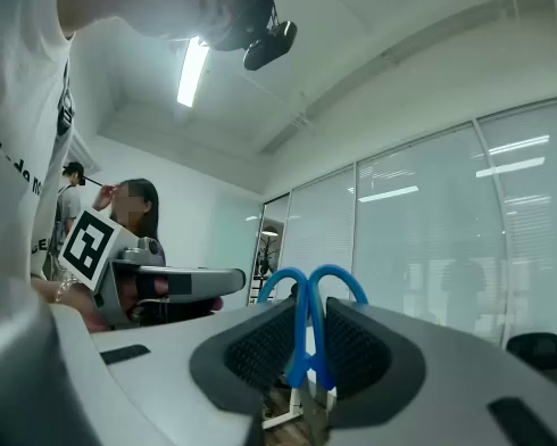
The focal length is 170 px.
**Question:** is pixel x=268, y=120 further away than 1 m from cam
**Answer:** Yes.

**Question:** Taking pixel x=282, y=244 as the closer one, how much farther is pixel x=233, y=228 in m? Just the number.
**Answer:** 0.57

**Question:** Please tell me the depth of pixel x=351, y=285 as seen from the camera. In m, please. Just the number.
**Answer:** 0.10

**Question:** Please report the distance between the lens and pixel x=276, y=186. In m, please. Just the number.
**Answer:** 2.68

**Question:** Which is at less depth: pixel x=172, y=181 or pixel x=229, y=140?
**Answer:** pixel x=172, y=181

